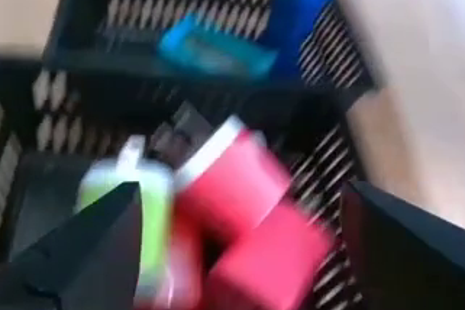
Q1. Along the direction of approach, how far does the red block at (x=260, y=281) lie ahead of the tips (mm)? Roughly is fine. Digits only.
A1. 31

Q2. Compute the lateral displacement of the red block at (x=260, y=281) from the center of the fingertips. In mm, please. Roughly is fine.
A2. right by 7

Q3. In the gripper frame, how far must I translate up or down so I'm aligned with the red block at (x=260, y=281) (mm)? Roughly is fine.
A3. down by 50

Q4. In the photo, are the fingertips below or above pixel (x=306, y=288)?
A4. above

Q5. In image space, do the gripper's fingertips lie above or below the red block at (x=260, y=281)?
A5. above

